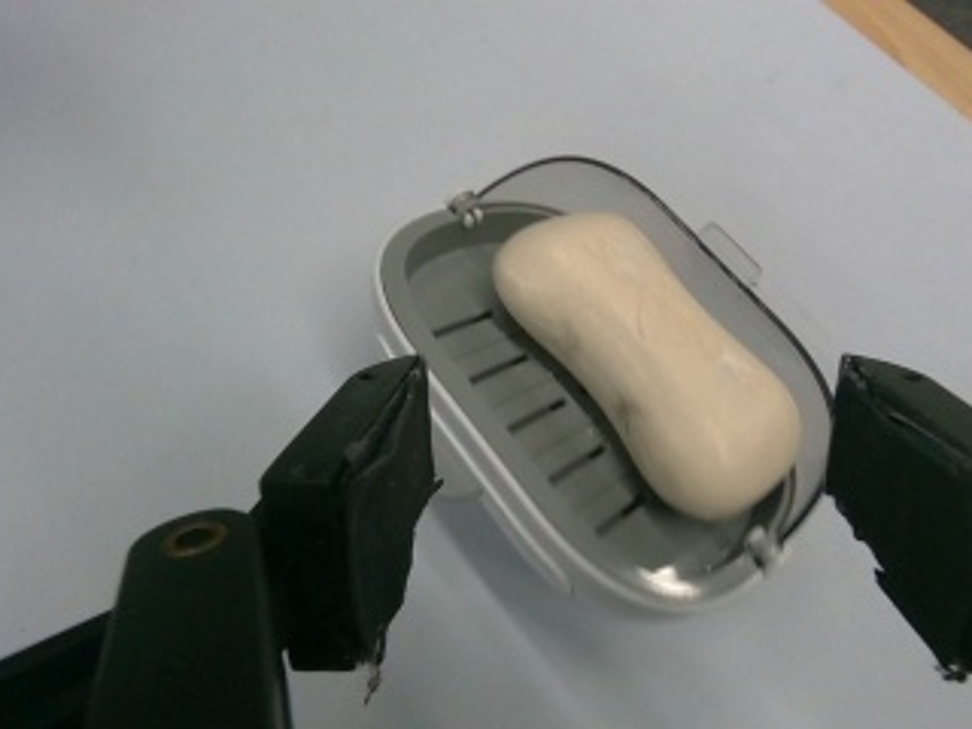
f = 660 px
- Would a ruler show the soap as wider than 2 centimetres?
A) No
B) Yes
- B
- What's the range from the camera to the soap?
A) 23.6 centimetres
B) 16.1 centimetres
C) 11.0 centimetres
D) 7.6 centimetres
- B
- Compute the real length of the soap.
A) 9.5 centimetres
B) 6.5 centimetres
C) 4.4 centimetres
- A
